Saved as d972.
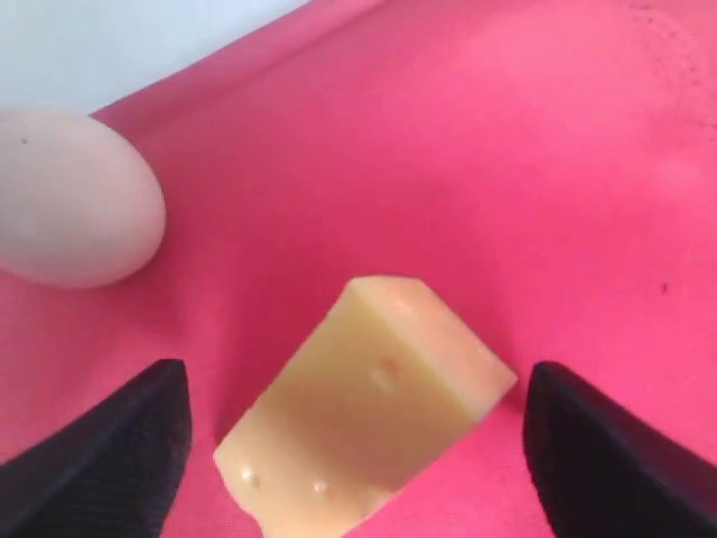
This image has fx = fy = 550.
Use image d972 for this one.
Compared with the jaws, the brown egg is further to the left in the image.
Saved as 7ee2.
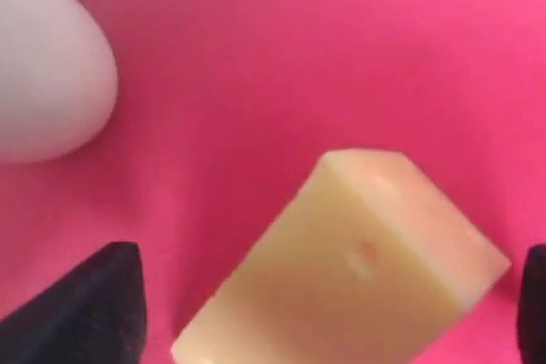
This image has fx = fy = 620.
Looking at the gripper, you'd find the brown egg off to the left in this shot.
